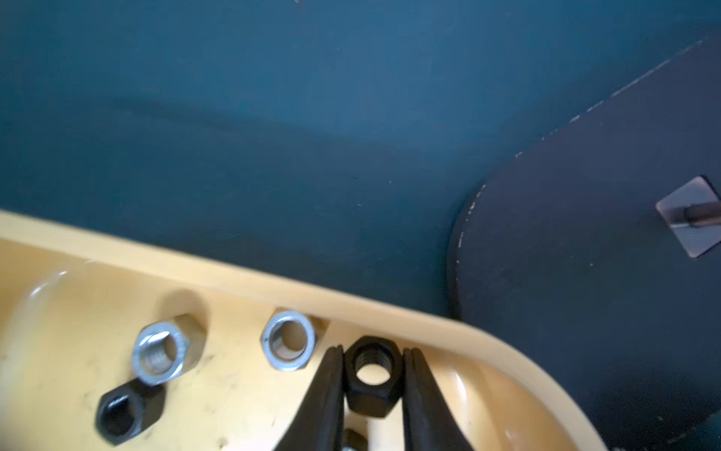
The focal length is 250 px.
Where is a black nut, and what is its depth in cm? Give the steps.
Position in the image: (371, 400)
Opposite edges: (344, 376), (403, 376)
Span in pixels = 403 - 344 = 59 px
Physical span ≈ 1.8 cm
Distance from the camera = focal length · physical span / span in pixels = 250 · 1.8 / 59 = 7.6 cm
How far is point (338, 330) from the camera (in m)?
0.122
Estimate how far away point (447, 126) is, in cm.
14.1
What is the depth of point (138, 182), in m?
0.141
